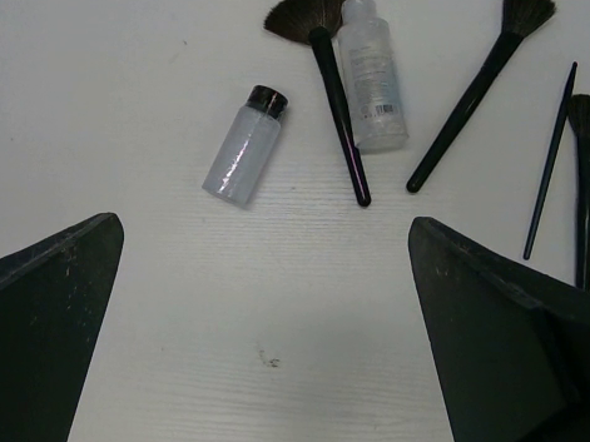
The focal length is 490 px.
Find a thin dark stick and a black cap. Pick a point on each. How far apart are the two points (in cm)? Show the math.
Thin dark stick: at (551, 162), depth ≈ 36.4 cm
Black cap: at (267, 100), depth ≈ 36.7 cm
Gap across the image ≈ 21.8 cm
Depth gap = 36.7 - 36.4 = 0.3 cm
Straight-line distance = sqrt(gap across the image^2 + depth gap^2) = sqrt(21.8^2 + 0.3^2) = 21.8 cm
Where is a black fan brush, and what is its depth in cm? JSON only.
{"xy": [310, 14], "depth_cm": 40.4}
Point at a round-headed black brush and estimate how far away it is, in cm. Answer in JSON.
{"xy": [527, 13], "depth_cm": 38.1}
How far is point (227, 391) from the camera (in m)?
0.352
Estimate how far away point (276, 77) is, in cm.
40.2
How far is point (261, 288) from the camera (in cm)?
36.6
